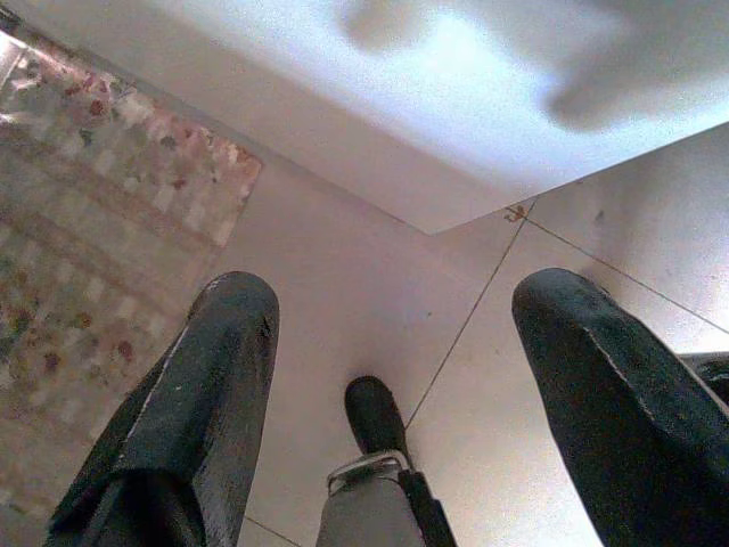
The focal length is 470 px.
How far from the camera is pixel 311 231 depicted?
0.65 meters

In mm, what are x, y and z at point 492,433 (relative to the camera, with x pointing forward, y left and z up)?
(656, -177, -233)

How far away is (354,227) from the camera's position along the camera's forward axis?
0.65m

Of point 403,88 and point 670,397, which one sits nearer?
point 670,397

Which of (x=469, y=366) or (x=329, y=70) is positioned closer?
(x=329, y=70)

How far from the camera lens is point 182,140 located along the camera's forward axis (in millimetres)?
638

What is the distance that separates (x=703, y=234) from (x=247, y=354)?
29.56 inches

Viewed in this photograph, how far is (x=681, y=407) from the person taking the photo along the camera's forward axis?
0.06 meters

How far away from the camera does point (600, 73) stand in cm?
15.0

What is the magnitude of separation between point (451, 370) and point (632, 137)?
512mm

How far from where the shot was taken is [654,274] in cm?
65.1

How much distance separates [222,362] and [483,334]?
616 millimetres

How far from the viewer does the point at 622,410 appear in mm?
67

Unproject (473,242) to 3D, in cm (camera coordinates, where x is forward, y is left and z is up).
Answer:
(64.5, -14.7, 3.6)

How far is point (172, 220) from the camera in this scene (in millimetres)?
643

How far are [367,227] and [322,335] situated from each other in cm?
16.3

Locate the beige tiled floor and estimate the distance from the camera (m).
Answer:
[343, 285], 0.648 m

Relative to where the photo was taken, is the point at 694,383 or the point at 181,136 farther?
the point at 181,136
